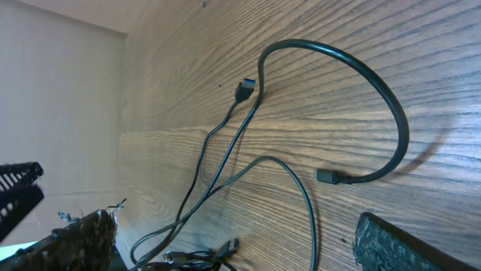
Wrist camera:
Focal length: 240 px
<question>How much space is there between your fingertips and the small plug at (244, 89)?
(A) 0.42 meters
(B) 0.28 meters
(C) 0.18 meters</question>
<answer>(C) 0.18 meters</answer>
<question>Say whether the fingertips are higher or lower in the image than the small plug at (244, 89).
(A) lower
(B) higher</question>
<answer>(A) lower</answer>
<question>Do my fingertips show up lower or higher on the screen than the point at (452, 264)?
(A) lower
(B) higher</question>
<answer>(B) higher</answer>
